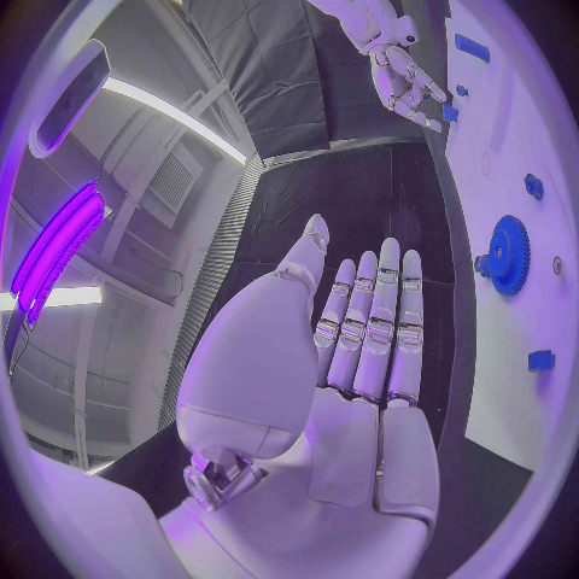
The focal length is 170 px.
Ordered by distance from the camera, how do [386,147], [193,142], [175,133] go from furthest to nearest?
[193,142] → [175,133] → [386,147]

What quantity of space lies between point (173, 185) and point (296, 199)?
1584 millimetres

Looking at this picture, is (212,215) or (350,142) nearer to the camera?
(350,142)

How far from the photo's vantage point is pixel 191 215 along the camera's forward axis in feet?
5.671

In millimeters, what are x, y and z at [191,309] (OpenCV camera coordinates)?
(-966, 144, 1407)

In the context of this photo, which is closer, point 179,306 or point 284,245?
point 284,245

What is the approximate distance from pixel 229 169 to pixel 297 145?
4.158 feet

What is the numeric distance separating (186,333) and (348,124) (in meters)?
1.956

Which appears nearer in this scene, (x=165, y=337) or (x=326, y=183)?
(x=326, y=183)

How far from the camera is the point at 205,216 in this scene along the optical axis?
180.4 centimetres

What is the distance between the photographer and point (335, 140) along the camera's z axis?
1.062 m

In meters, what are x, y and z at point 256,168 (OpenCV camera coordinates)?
(-0.392, -1.096, 1.619)

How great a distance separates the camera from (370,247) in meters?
0.697

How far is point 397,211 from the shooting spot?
673mm

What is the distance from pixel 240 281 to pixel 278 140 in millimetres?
959

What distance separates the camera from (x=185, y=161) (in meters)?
1.556

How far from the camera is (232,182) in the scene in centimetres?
190.0

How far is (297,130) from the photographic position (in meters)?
1.022

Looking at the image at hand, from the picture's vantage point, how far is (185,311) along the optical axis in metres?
1.470

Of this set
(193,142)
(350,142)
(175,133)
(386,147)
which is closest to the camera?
(386,147)

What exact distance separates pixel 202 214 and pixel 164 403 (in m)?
1.789

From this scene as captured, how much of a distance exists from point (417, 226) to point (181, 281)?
213.1cm

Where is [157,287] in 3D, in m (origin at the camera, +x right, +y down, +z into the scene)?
(-1.497, -0.027, 1.476)
